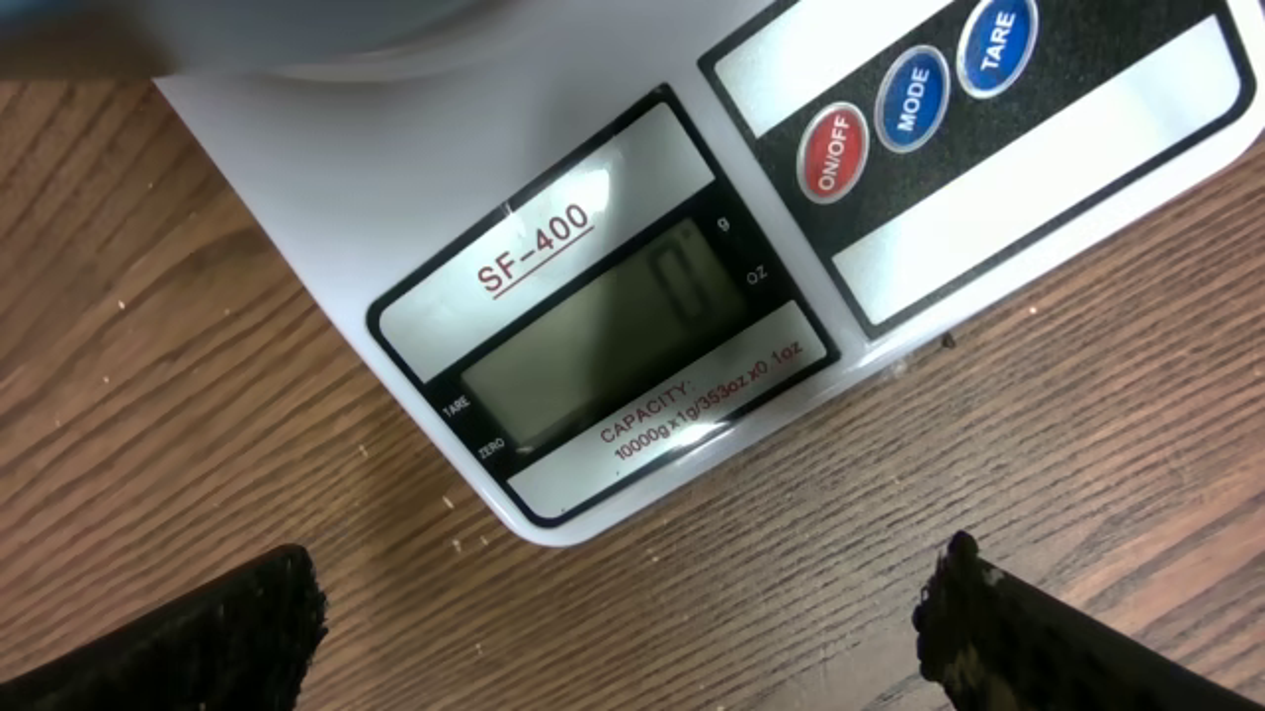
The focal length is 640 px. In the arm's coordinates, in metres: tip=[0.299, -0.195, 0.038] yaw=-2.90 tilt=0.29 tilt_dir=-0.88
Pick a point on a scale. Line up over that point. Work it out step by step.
Scale: pixel (629, 216)
Going straight down, the gripper lands at: (650, 497)
Gap right in the picture ~ -0.003 m
Gap up in the picture ~ 0.053 m
Picture right, in the arm's axes = (cos(yaw), sin(yaw)) = (cos(-2.90), sin(-2.90)) = (-0.971, -0.239)
Picture up, in the arm's axes = (-sin(yaw), cos(yaw)) = (0.239, -0.971)
Move = gap right * picture right + gap up * picture up = -0.003 * (-0.971, -0.239) + 0.053 * (0.239, -0.971) = (0.016, -0.051) m
Goal = tip + move = (0.299, -0.195) + (0.016, -0.051) = (0.315, -0.246) m
Distance to move = sqrt(0.016**2 + (-0.051)**2) = 0.053 m
Lined up before the move (within 0.02 m)? 0.053 >= 0.02, so no
